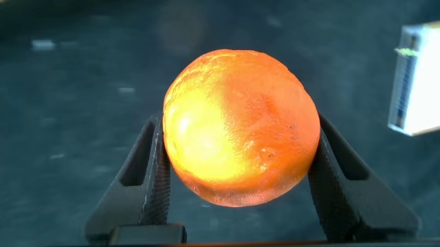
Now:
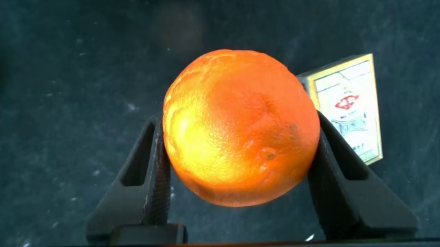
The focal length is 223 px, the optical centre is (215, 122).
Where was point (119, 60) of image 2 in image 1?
out of view
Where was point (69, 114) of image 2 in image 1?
[224, 14]
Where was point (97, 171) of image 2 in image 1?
hidden
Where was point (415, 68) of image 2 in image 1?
out of view
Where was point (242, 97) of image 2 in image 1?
moved
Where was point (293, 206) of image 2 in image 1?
[365, 150]
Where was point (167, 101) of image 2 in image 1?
on the gripper
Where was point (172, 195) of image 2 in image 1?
hidden
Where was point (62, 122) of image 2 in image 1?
[217, 20]
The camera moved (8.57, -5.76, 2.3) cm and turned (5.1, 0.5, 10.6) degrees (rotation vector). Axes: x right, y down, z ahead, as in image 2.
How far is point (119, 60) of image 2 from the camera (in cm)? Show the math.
Match in image 1: out of view, so can't triangulate
Estimated depth ~ 14.3 cm
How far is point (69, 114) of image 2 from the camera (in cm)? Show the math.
Match in image 1: (224, 14)
Lens distortion: small
Without the rotation = (224, 14) rotated by (-5.1, -0.5, -10.6) degrees = (204, 38)
Parallax in x = 204 - 69 = 135 px
Pixels from centre = 204 - 215 = -11 px
Depth = (focal length * move right - pixels from centre * move ahead) / parallax = (223 * 8.57 - (-11) * 2.3) / 135 = (1911.11 - (-25.3)) / 135 = 1936.41 / 135 = 14.3 cm
